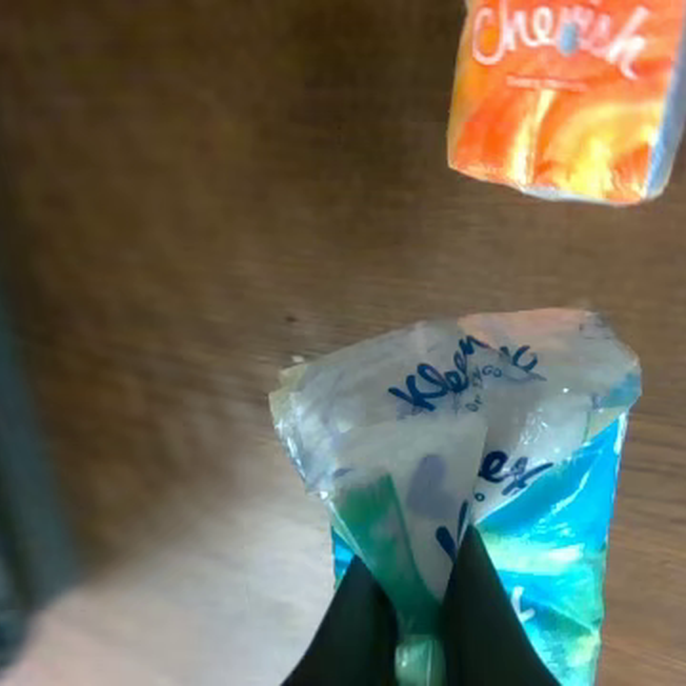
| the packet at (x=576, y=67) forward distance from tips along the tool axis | 7.8cm |
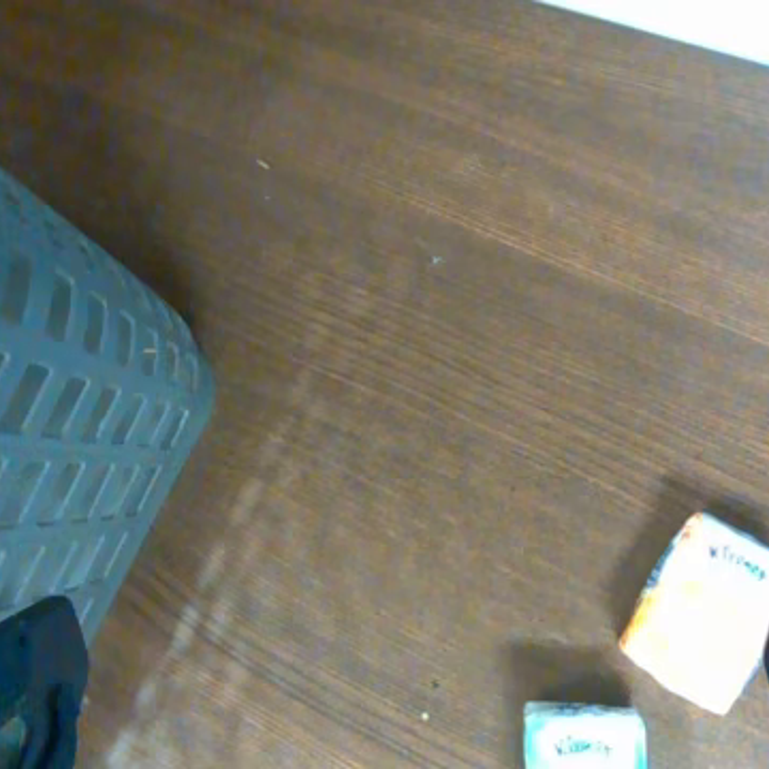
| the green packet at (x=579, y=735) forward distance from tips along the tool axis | 14.1cm |
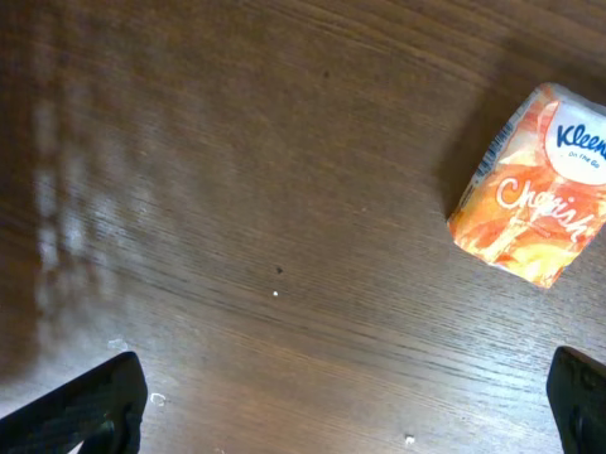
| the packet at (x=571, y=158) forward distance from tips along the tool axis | 8.4cm |
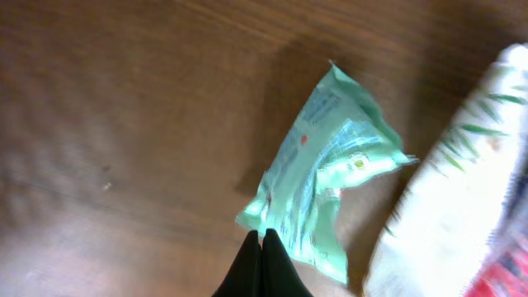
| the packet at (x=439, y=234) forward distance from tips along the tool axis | 5.1cm |
